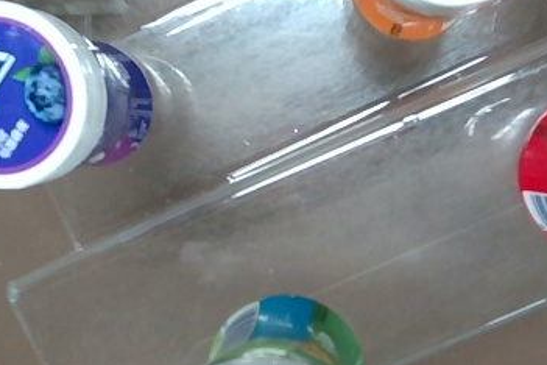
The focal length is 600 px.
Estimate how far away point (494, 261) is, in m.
0.201
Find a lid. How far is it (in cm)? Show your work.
Position in the image: (3, 91)
Edges: (5, 2), (5, 187)
Span in pixels = 187 - 2 = 185 px
True span: about 5.4 cm
Distance = focal length * true span / span in pixels = 600 * 5.4 / 185 = 17.5 cm
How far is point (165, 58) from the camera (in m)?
0.339
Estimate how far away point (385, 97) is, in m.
0.338
